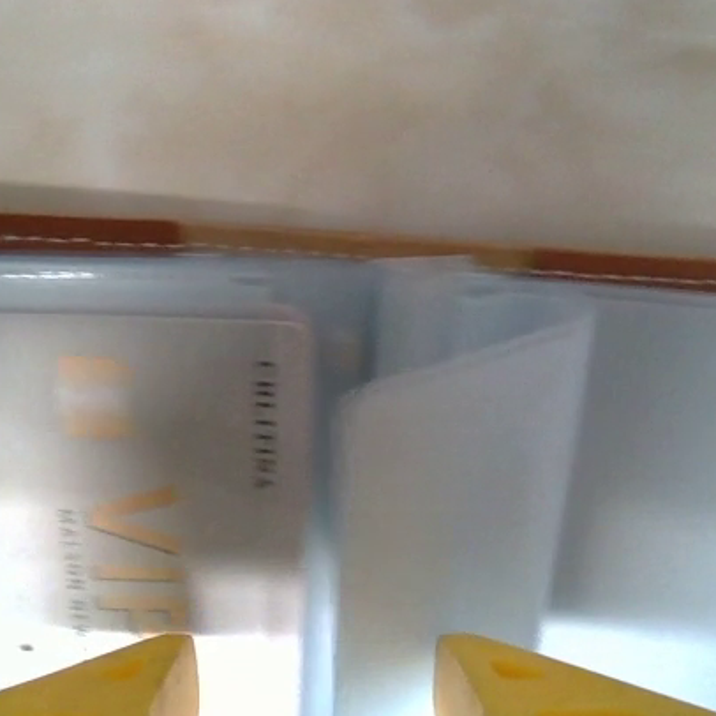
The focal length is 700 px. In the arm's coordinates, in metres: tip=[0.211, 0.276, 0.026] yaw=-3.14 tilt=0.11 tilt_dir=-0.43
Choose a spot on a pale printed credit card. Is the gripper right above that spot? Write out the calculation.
Pale printed credit card: at (94, 485)
Where the gripper would land: (321, 635)
Error right in the image ≈ -0.030 m
Error up in the image ≈ 0.023 m
Image right, in the arm's axes = (cos(yaw), sin(yaw)) = (cos(-3.14), sin(-3.14)) = (-1.000, -0.002)
Image up, in the arm's axes = (-sin(yaw), cos(yaw)) = (0.002, -1.000)
Move = error right × image right + error up × image up = -0.030 × (-1.000, -0.002) + 0.023 × (0.002, -1.000) = (0.030, -0.023) m
New position = tip + move = (0.211, 0.276) + (0.030, -0.023) = (0.241, 0.253) m
Length of the move = √(0.030² + (-0.023)²) = 0.038 m
Lined up (within 0.02 m)? 0.038 ≥ 0.02, so no
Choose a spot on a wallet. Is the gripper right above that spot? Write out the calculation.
Wallet: at (318, 452)
Where the gripper would land: (321, 635)
Error right in the image ≈ -0.001 m
Error up in the image ≈ 0.028 m
Image right, in the arm's axes = (cos(yaw), sin(yaw)) = (cos(-3.14), sin(-3.14)) = (-1.000, -0.002)
Image up, in the arm's axes = (-sin(yaw), cos(yaw)) = (0.002, -1.000)
Move = error right × image right + error up × image up = -0.001 × (-1.000, -0.002) + 0.028 × (0.002, -1.000) = (0.001, -0.028) m
New position = tip + move = (0.211, 0.276) + (0.001, -0.028) = (0.212, 0.248) m
Length of the move = √(0.001² + (-0.028)²) = 0.028 m
Lined up (within 0.02 m)? 0.028 ≥ 0.02, so no
